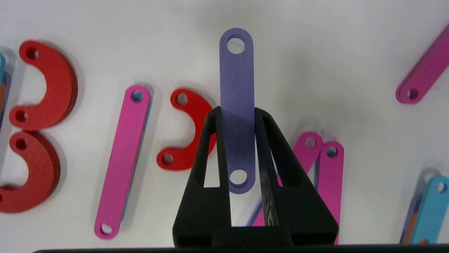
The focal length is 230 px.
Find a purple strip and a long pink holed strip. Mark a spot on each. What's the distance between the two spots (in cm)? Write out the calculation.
Purple strip: at (236, 63), depth ≈ 11.8 cm
Long pink holed strip: at (138, 97), depth ≈ 18.6 cm
Difference in the image plane ≈ 7.7 cm
Depth difference = 18.6 - 11.8 = 6.8 cm
Distance = sqrt(difference in the image plane^2 + depth difference^2) = sqrt(7.7^2 + 6.8^2) = 10.3 cm
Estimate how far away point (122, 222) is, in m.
0.197
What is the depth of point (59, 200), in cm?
19.4
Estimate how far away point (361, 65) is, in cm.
19.3
